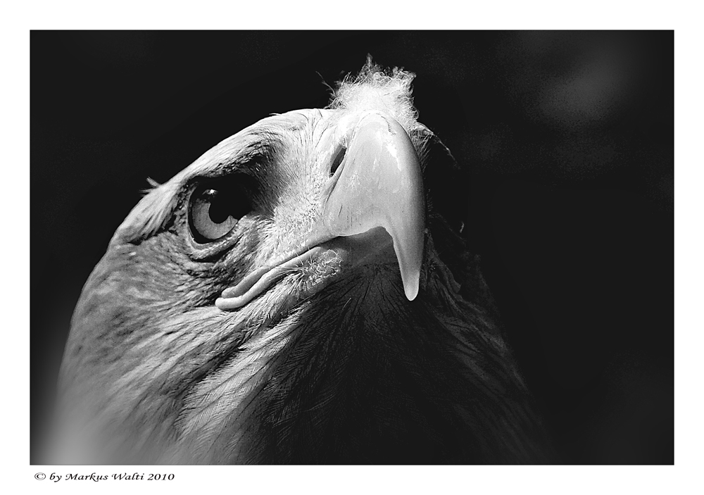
Question: What is the true 3D distance from the eagle at (298, 308) to the spot at pixel (397, 330)? Use centimeters.
Answer: 3.3

Question: How far away does the spot at pixel (397, 330) sit from the point where this was shot? Use centimeters.
Answer: 29.6

Question: How far is the eagle at (298, 308) from where the picture was taken? Use centimeters.
Answer: 28.4

